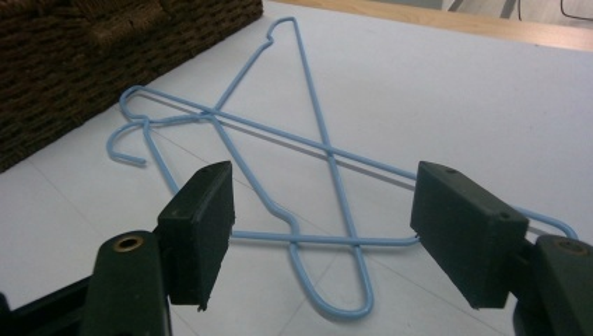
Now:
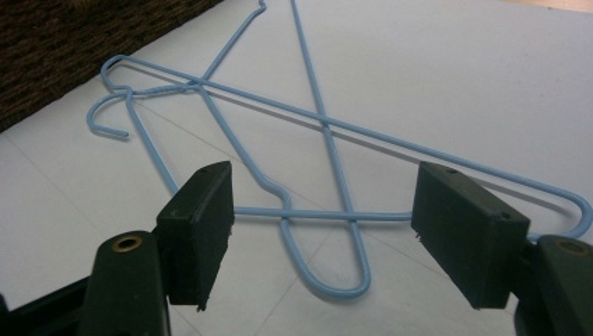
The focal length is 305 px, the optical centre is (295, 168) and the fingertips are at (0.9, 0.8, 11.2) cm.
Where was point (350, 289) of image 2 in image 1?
[354, 310]
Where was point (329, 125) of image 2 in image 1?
[333, 154]
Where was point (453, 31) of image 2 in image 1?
[449, 66]
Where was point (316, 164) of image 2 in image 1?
[322, 191]
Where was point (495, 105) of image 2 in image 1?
[488, 137]
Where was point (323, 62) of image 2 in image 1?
[327, 94]
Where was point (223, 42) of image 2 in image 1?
[233, 74]
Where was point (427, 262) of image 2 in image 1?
[427, 286]
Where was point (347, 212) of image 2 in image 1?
[351, 237]
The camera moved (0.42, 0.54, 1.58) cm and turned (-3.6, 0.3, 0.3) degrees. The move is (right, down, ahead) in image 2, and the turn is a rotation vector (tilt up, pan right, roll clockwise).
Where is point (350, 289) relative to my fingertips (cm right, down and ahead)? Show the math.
Same point in image 1: (354, 310)
Lens distortion: small
With the camera's turn undone = (354, 310) rotated by (3.6, -0.3, -0.3) degrees = (351, 287)
Parallax in y = 287 − 289 = -2 px, too small to triangulate
Depth by eye ≈ 15.1 cm
Right of the camera = (x − centre x) × depth ÷ focal length = (350 − 295) × 15.1 ÷ 305 = 2.7 cm
Down from the camera = (y − centre y) × depth ÷ focal length = (289 − 168) × 15.1 ÷ 305 = 6.0 cm
From the fingertips = (right, down, depth) − fingertips = (2.7, 6.0, 15.1) − (0.9, 0.8, 11.2) = (1.8, 5.2, 3.9) cm
Between the fingers? no
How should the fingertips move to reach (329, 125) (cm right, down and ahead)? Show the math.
Same point in image 1: (333, 154)
Lens distortion: small
With the camera's turn undone = (333, 154) rotated by (3.6, -0.3, -0.3) degrees = (331, 135)
Parallax in y = 135 − 125 = 10 px
Pixels from centre = 135 − 168 = -33 px
Depth = (focal length × move down − pixels from centre × move ahead) ÷ parallax = (305 × 0.54 − (-33) × 1.58) ÷ 10 = (164.7 − (-52.14)) ÷ 10 = 216.84 ÷ 10 = 21.7 cm
Right of the camera = (x − centre x) × depth ÷ focal length = (329 − 295) × 21.7 ÷ 305 = 2.4 cm
Down from the camera = (y − centre y) × depth ÷ focal length = (125 − 168) × 21.7 ÷ 305 = -3.1 cm
From the fingertips = (right, down, depth) − fingertips = (2.4, -3.1, 21.7) − (0.9, 0.8, 11.2) = (1.5, -3.9, 10.5) cm
Between the fingers? no
